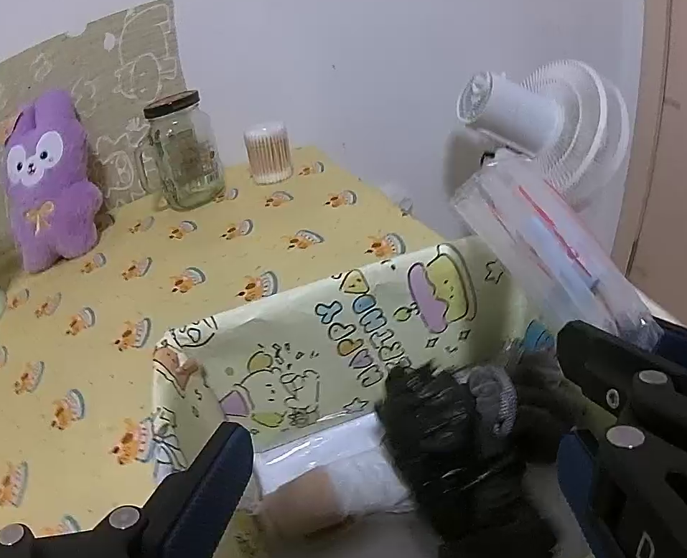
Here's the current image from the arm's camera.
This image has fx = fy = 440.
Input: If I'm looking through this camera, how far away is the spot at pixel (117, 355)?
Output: 325mm
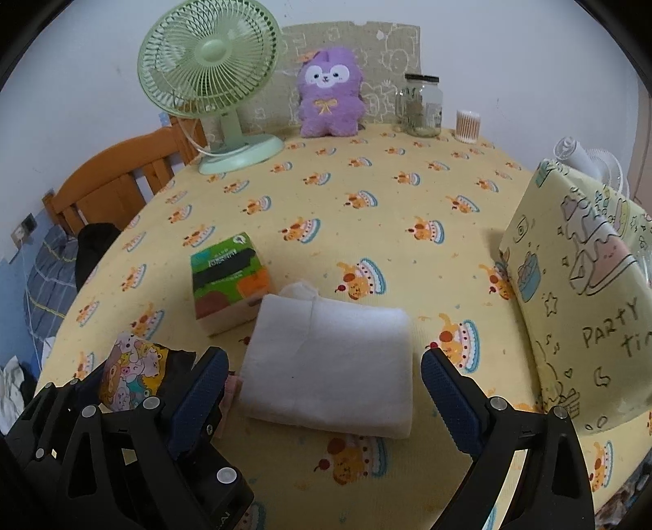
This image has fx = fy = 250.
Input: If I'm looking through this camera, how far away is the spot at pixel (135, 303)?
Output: 188mm
